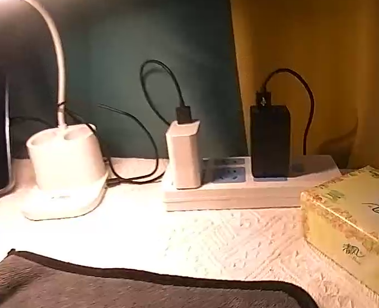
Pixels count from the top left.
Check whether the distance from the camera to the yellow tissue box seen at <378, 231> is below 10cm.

no

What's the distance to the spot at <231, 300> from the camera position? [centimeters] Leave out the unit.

22.4

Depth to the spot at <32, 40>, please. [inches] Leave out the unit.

16.4

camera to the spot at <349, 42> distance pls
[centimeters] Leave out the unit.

31.1

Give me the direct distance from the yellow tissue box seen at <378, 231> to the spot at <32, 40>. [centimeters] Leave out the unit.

45.6

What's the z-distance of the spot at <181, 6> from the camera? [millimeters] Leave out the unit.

352

